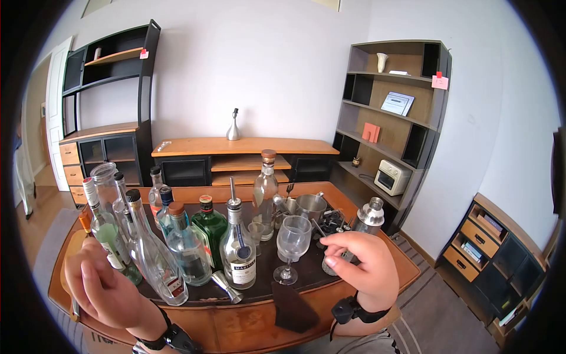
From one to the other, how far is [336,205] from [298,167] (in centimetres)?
99.4

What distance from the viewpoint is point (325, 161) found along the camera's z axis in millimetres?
1946

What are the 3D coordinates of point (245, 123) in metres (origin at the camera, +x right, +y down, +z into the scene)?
(-0.441, -0.486, 1.724)

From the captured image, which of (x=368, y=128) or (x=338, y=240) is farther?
(x=368, y=128)

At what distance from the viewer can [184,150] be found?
1290 millimetres

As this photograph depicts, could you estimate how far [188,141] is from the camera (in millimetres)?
1408

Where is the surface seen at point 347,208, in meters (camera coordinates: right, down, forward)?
(0.274, 0.173, 0.828)

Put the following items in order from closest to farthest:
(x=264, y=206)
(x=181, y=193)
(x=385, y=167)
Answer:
1. (x=264, y=206)
2. (x=181, y=193)
3. (x=385, y=167)

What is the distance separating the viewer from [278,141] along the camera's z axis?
180.7 centimetres

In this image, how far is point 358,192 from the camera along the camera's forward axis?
200.5 centimetres

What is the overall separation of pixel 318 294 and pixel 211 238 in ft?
1.01

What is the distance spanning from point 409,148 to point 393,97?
673 mm

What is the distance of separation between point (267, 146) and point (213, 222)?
133.6cm

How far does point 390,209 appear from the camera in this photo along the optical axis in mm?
1538

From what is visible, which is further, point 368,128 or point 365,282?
point 368,128

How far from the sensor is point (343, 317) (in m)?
0.21

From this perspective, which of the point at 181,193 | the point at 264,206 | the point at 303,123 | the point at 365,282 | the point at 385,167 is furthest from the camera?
the point at 303,123

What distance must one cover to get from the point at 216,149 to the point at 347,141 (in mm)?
1495

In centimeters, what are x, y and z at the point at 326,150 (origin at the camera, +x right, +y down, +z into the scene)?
(38.7, -23.6, 189.3)

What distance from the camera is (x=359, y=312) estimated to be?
21.7 cm

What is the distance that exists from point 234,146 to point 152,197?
1222 mm

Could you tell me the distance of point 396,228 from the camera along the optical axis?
1.64 metres

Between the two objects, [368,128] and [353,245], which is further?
[368,128]
